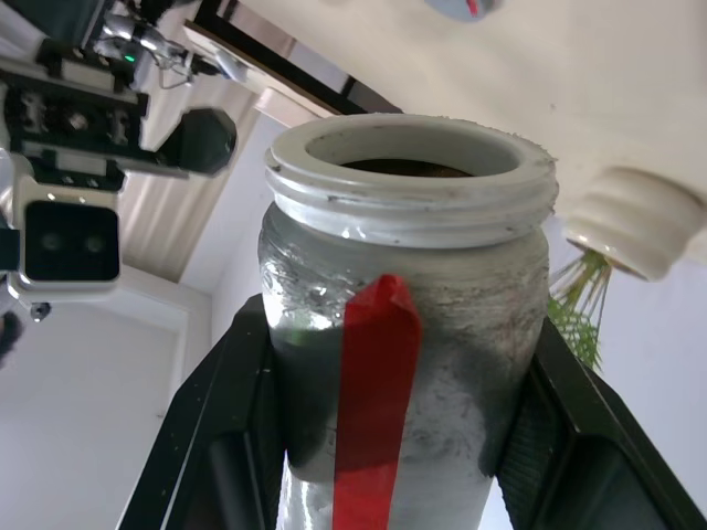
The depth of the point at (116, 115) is 20.2 cm.
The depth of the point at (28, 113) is 18.0 cm.
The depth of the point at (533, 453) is 6.7 cm.
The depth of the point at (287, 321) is 6.6 cm.
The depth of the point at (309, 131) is 7.2 cm.
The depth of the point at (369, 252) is 5.8 cm.
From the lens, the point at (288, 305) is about 6.5 cm away.
